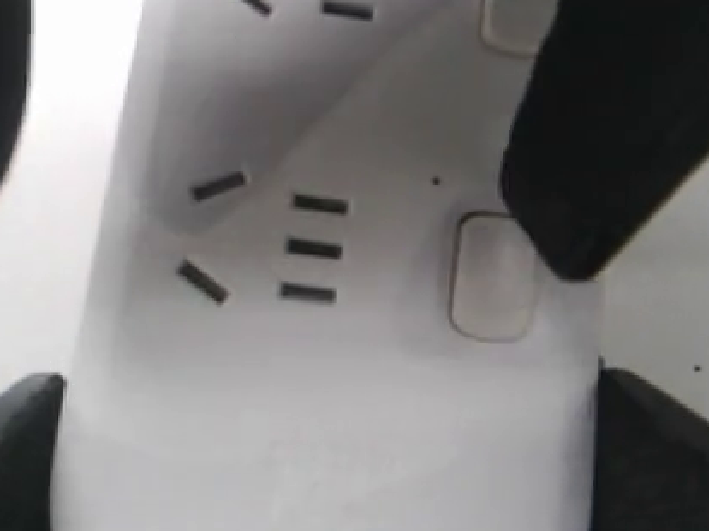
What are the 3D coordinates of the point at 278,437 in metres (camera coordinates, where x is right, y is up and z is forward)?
(-0.009, -0.021, 0.104)

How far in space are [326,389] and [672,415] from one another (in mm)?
41

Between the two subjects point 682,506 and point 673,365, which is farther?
point 673,365

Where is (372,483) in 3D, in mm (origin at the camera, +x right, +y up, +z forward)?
(2, -27, 104)

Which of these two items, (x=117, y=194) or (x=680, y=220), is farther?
(x=680, y=220)

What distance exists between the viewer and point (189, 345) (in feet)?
0.342

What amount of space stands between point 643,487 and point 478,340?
0.026 metres

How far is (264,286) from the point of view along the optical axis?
106 millimetres

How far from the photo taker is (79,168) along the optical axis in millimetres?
140

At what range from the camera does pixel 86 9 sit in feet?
0.476

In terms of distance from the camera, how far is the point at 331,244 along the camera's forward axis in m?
0.108

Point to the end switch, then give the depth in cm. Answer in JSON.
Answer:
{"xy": [494, 280], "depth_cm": 11.0}

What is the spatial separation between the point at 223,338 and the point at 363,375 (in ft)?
0.060

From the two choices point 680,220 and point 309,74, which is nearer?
point 309,74

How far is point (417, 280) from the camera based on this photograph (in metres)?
0.109

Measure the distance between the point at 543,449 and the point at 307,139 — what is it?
50 millimetres

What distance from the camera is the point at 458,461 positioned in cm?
10.6

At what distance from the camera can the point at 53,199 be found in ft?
0.455
